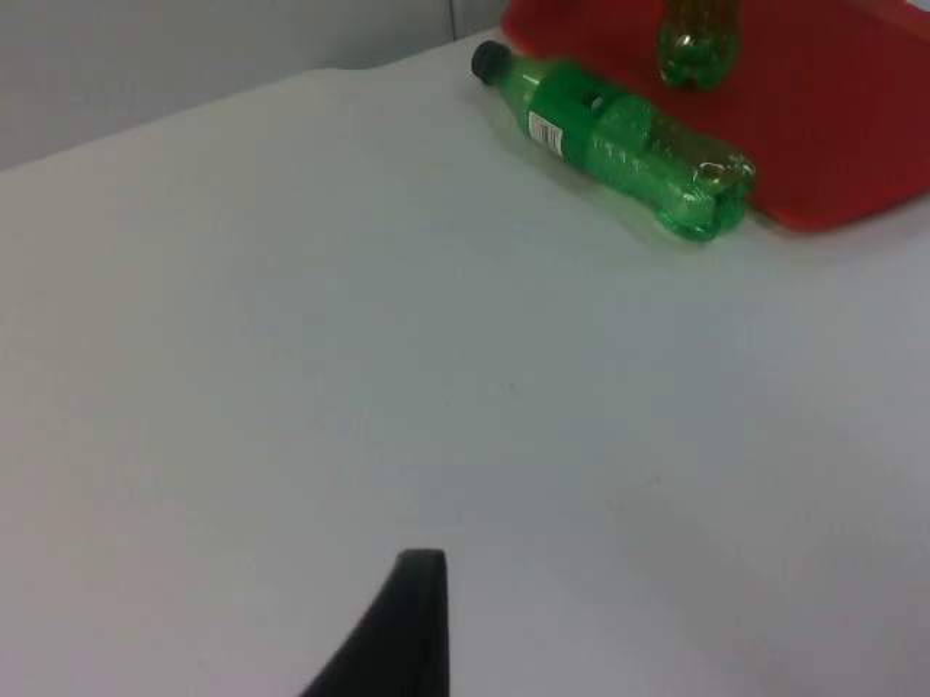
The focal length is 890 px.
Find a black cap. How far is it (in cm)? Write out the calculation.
Location: (491, 57)
Edge pixels: (477, 76), (500, 44)
Apparent size = √((500 - 477)² + (76 - 44)²) = 39 px
Actual size ≈ 2.9 cm
Distance = focal length · actual size / apparent size = 890 · 2.9 / 39 = 66.2 cm
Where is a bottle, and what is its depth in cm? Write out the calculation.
Location: (596, 124)
Edge pixels: (585, 170), (634, 95)
Apparent size = √((634 - 585)² + (170 - 95)²) = 90 px
Actual size ≈ 5.6 cm
Distance = focal length · actual size / apparent size = 890 · 5.6 / 90 = 55.4 cm
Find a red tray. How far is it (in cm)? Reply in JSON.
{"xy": [824, 98], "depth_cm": 65.6}
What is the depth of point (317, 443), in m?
0.490
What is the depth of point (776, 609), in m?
0.407
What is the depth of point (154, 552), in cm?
45.3
